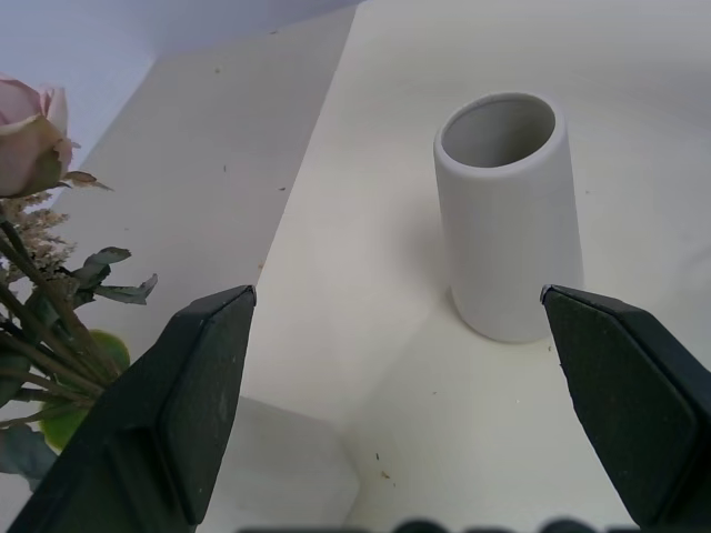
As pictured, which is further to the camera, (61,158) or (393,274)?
(393,274)

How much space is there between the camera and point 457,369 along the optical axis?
28.4cm

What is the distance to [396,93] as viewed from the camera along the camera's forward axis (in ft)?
1.567

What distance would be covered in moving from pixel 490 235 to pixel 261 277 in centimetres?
24.3

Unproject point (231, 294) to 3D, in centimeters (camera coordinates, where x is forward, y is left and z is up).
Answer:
(9.3, 2.6, -0.5)

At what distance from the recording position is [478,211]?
0.634 ft

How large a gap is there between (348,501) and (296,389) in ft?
0.291

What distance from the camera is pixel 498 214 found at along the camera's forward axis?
191 millimetres

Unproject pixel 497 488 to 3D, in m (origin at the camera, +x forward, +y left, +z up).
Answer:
(0.238, -0.078, -0.120)

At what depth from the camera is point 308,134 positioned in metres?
0.495

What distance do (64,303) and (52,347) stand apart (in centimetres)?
1.5

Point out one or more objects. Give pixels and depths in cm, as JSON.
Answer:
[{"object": "wider white vase", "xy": [509, 211], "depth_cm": 19.0}]

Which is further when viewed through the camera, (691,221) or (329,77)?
(329,77)

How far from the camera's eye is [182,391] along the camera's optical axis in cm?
6.4

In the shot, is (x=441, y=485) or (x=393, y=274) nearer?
(x=441, y=485)

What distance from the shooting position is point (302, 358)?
0.331m

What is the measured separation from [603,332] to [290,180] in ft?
1.342

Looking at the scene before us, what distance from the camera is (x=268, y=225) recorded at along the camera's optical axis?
43.1cm
